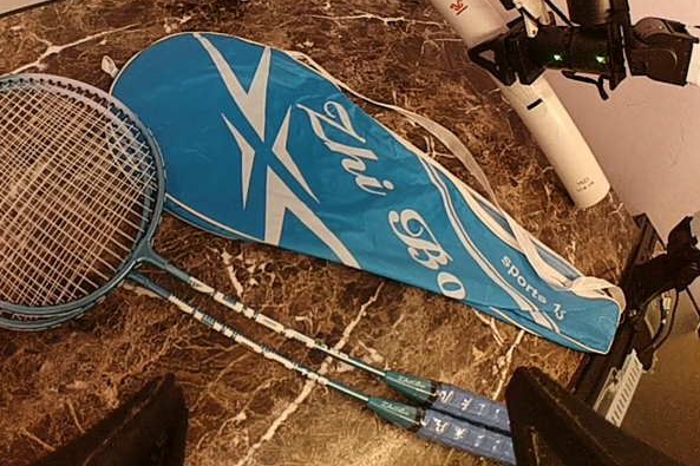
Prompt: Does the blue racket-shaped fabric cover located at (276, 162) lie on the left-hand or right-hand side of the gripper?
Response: left

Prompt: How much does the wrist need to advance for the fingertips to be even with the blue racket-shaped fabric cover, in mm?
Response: 286

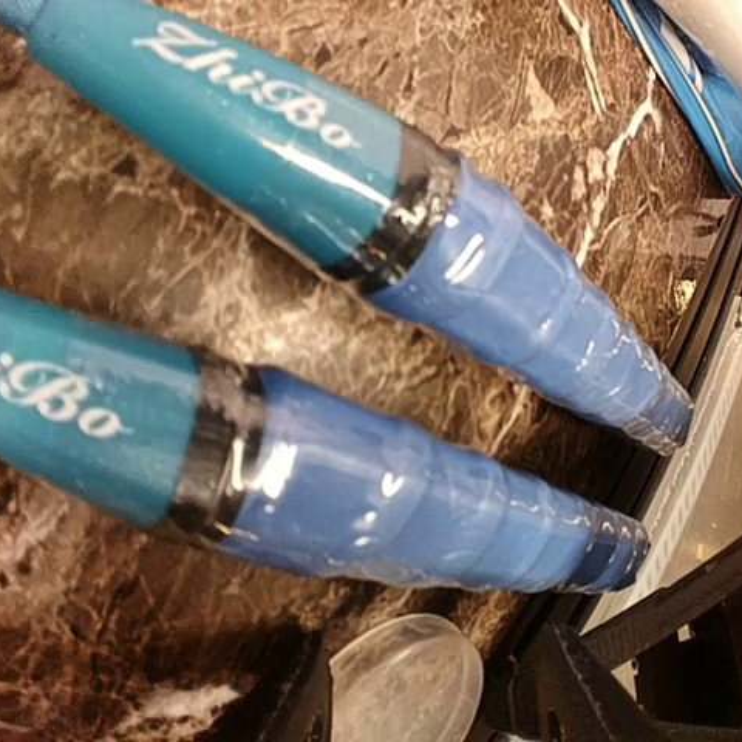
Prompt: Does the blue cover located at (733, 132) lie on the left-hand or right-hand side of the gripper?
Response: right

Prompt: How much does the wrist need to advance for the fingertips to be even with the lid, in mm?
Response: 15

